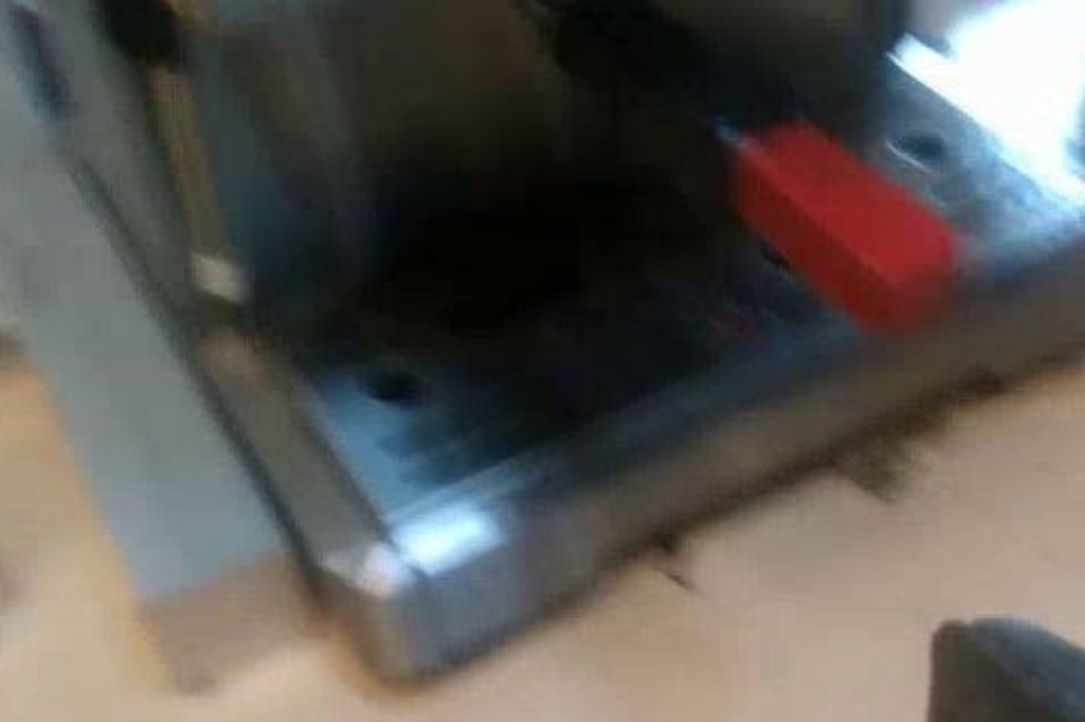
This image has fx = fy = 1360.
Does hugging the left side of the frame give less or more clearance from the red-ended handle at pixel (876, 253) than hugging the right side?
More

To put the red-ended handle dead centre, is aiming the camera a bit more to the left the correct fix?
No

